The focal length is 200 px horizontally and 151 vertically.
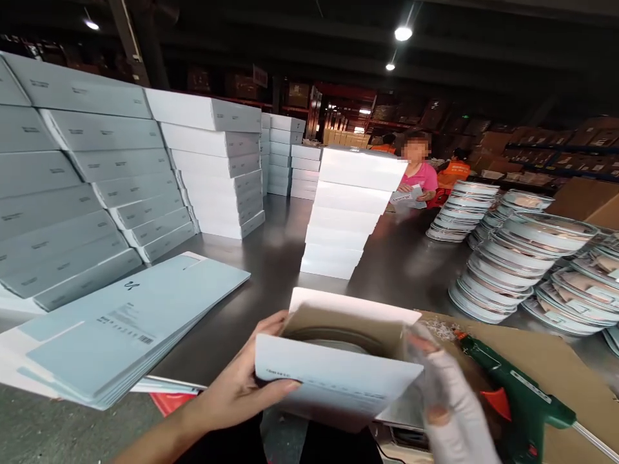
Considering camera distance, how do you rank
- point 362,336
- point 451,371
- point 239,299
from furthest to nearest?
point 239,299 → point 362,336 → point 451,371

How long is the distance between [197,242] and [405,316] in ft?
2.319

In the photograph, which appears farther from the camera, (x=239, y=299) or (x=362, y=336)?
(x=239, y=299)

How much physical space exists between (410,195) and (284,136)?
0.824 metres

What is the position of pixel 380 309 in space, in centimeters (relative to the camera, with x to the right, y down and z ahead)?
(7.4, 10.8, 20.5)

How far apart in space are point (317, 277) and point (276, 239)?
0.839 metres

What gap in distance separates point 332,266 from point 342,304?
30.6 cm

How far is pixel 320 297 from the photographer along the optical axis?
0.717 ft

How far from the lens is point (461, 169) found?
286.5cm

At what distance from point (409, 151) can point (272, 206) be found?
3.089 feet

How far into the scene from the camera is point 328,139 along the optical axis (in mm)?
3669

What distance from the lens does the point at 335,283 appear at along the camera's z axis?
0.555m

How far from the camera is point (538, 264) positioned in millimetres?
348

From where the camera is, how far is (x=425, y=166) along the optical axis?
50.78 inches

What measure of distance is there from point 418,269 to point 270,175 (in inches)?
37.32

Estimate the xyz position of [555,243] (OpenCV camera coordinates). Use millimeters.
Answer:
(435, 28, 319)

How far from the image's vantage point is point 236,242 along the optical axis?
0.728m

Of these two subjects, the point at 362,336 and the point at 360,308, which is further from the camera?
the point at 362,336

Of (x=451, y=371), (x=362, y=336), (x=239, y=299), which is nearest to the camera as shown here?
(x=451, y=371)

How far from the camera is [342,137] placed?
3565 millimetres

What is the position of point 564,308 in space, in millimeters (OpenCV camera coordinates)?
(607, 243, 426)

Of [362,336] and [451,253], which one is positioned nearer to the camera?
[362,336]

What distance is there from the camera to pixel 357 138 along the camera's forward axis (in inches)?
140.54
